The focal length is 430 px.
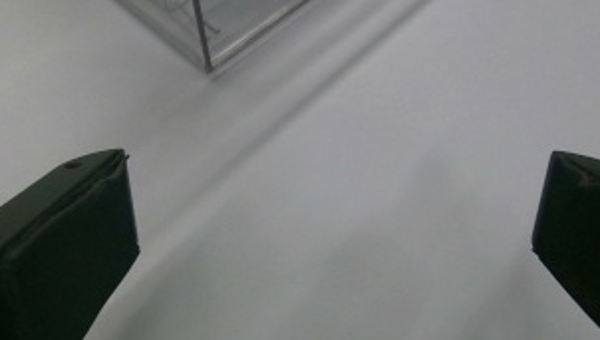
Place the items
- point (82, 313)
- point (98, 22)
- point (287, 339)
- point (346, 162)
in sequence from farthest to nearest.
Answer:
point (98, 22)
point (346, 162)
point (287, 339)
point (82, 313)

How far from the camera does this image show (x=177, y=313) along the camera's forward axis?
113 millimetres

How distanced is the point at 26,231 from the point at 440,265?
10.1 centimetres

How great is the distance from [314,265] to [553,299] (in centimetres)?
6.8

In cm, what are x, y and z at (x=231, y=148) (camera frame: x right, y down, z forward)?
(-2.1, -0.7, 13.7)

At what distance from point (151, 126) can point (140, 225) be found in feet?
0.11

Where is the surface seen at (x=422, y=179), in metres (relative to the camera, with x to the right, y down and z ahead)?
(0.038, 0.003, 0.135)

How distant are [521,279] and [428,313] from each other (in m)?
0.03

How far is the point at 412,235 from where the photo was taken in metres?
0.13

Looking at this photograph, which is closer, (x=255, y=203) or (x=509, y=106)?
(x=255, y=203)

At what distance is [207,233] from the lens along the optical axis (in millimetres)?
123

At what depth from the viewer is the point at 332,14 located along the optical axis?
0.547 ft

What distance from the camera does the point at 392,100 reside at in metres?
0.15

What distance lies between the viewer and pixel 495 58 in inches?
6.33

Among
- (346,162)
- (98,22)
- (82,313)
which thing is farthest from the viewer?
(98,22)

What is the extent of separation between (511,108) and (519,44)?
3.2 centimetres

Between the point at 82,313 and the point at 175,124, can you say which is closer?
the point at 82,313

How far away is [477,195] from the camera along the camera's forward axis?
13.3 centimetres

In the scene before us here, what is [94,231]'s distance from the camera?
75 millimetres

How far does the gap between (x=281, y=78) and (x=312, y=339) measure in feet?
0.28

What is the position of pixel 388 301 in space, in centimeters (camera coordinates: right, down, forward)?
(2.4, 3.6, 11.7)

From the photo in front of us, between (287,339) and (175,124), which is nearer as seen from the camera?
(287,339)

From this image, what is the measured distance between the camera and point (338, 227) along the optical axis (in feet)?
0.41
